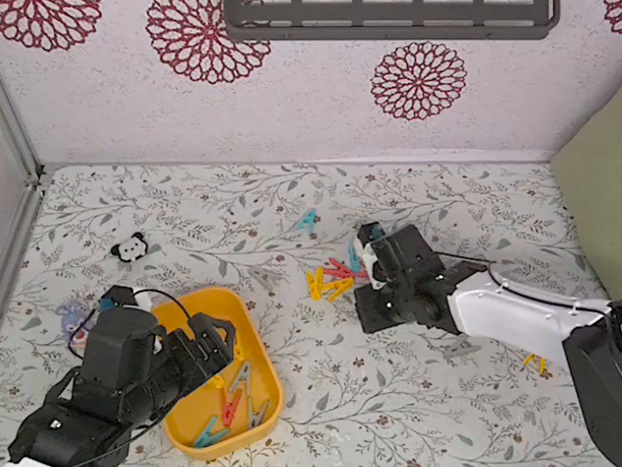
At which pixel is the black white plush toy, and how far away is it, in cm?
(128, 249), 109.0 cm
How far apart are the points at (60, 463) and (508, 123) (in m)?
0.984
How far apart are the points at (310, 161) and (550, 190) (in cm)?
45.5
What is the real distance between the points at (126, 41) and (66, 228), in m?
0.348
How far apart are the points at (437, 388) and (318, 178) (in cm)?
46.3
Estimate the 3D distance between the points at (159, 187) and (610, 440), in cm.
89.0
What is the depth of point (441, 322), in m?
0.733
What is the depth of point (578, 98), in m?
1.174
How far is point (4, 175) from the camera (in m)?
1.203
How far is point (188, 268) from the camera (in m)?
1.094
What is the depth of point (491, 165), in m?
1.249
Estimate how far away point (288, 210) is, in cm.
117.7
